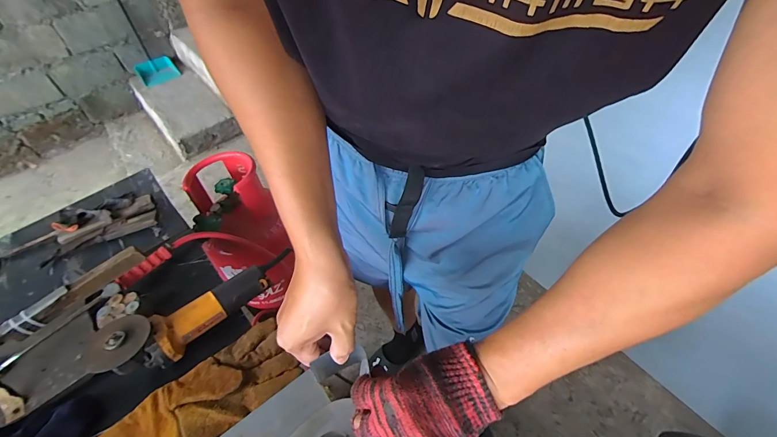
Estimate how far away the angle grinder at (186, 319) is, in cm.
62.9
